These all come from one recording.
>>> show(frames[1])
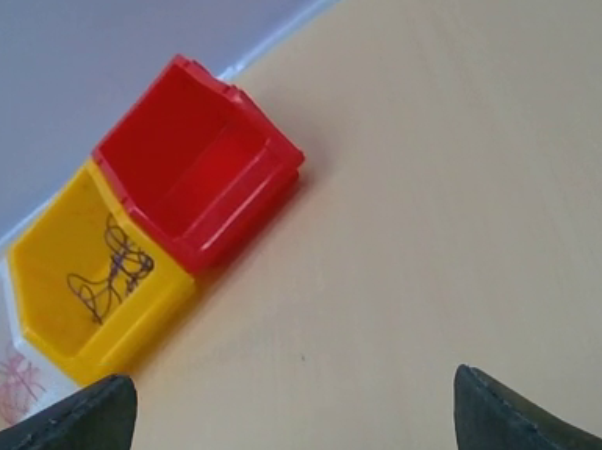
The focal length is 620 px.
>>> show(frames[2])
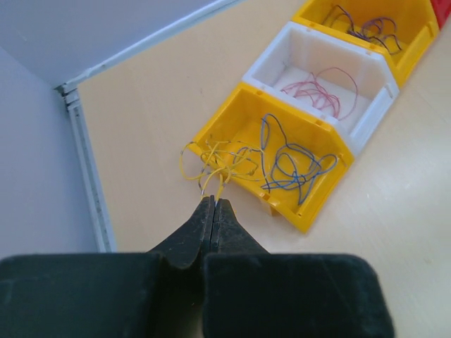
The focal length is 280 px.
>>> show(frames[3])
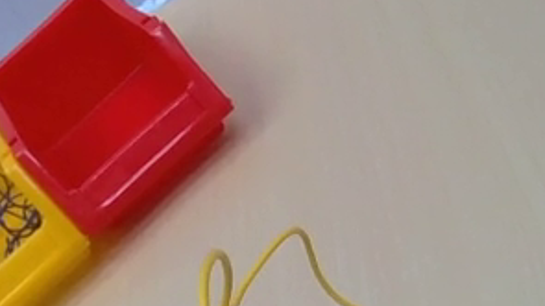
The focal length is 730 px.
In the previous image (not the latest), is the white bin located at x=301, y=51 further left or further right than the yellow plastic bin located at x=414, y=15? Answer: Left
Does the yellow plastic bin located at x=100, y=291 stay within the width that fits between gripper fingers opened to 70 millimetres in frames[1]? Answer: No
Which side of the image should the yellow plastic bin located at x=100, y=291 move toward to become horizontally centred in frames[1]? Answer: Right
